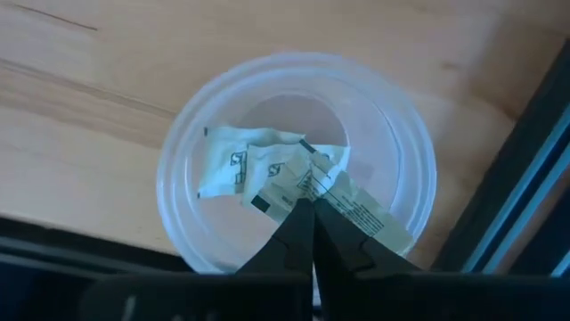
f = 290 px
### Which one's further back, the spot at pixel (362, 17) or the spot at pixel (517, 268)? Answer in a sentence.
Ranking the spot at pixel (362, 17) and the spot at pixel (517, 268) by depth, the farther comes out as the spot at pixel (517, 268).

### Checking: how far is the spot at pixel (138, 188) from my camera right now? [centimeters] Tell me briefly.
The spot at pixel (138, 188) sits 16.0 centimetres from the camera.

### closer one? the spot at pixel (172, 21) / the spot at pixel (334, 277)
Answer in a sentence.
Of the spot at pixel (172, 21) and the spot at pixel (334, 277), the one in front from the camera's view is the spot at pixel (334, 277).

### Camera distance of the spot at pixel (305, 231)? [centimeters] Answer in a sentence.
From the viewpoint of this photo, the spot at pixel (305, 231) is 7.3 centimetres away.

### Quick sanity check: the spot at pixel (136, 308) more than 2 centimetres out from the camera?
yes

